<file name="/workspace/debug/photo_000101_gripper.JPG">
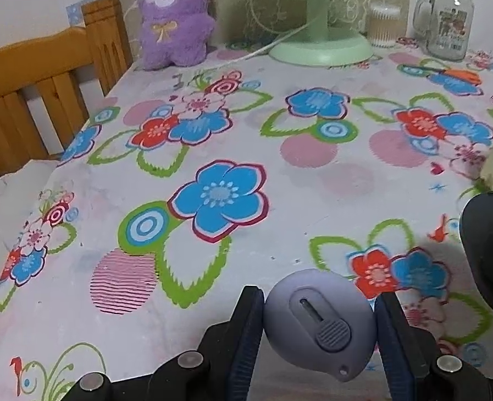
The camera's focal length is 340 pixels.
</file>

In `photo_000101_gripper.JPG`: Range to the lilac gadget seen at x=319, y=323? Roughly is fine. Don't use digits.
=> eleven centimetres
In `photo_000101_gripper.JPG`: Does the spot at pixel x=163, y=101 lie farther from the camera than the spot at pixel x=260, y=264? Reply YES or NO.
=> YES
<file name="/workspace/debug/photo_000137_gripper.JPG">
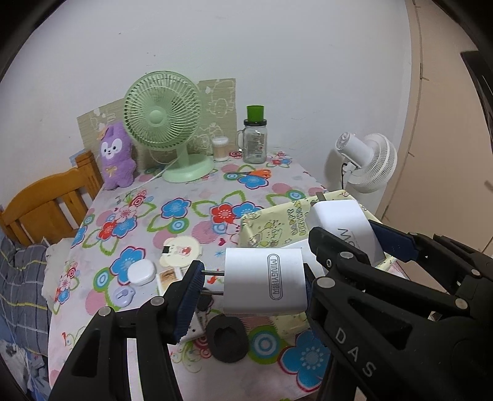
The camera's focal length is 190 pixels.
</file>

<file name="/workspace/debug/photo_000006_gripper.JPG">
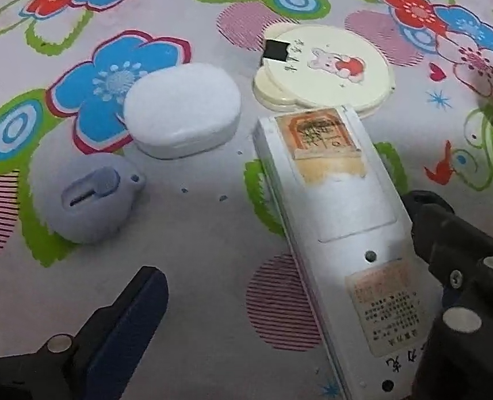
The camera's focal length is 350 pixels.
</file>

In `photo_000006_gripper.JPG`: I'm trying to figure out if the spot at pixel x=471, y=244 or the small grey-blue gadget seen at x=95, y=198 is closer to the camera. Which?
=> the spot at pixel x=471, y=244
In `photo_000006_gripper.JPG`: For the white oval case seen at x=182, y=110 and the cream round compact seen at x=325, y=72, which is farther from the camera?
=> the cream round compact
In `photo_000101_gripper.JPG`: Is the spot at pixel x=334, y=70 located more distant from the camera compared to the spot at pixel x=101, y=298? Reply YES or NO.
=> YES
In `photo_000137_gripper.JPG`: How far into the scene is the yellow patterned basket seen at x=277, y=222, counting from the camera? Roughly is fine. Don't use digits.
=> twenty-eight centimetres
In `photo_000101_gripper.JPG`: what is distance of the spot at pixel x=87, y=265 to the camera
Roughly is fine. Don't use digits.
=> twenty-five centimetres
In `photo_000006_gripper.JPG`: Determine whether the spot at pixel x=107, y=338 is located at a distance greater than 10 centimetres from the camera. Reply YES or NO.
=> NO
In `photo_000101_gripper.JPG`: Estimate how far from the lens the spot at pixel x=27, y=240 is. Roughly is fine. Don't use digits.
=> twenty-eight centimetres
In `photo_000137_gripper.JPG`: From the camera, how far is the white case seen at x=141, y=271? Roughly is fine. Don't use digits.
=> twenty-eight centimetres
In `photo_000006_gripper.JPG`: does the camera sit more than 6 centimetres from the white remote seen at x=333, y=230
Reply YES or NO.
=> YES
